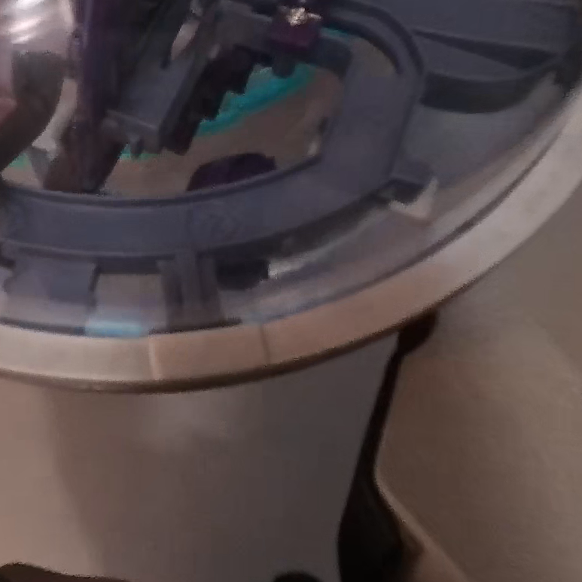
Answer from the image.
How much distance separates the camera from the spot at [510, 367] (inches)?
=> 3.8
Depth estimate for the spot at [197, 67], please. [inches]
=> 2.6
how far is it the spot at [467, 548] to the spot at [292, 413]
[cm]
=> 13.0
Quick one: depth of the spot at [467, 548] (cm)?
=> 7.2
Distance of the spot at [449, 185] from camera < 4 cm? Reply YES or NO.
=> NO
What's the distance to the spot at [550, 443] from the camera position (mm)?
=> 86
